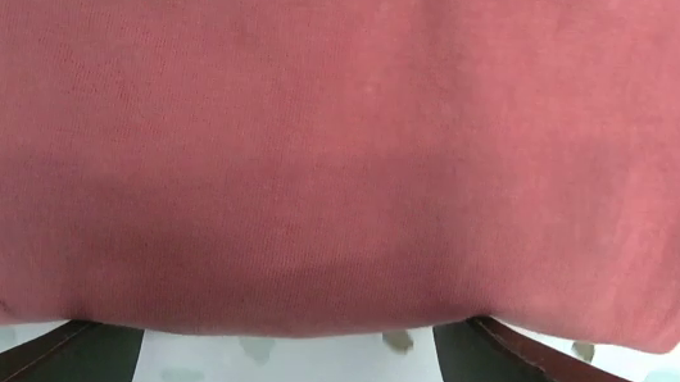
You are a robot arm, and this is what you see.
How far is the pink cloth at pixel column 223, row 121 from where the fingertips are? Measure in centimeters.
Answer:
roughly 5.8 cm
